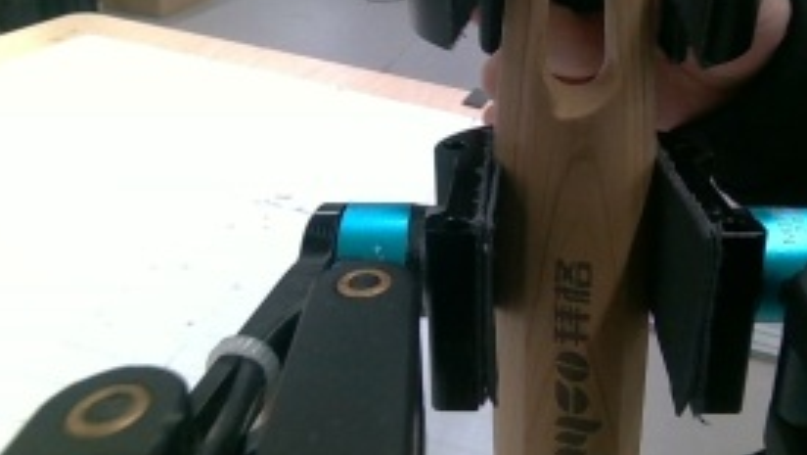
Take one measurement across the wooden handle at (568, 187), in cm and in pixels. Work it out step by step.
Actual size ≈ 1.9 cm
Opposite edges: (506, 187), (647, 187)
Size in pixels = 647 − 506 = 141 px
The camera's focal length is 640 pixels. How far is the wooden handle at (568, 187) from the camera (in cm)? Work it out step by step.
Depth = focal length × actual size ÷ size in pixels = 640 × 1.9 ÷ 141 = 8.6 cm
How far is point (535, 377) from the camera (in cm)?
8.6
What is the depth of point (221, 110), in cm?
50.7
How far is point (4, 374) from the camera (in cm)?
26.4
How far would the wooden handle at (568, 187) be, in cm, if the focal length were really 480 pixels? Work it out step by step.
Depth = focal length × actual size ÷ size in pixels = 480 × 1.9 ÷ 141 = 6.5 cm
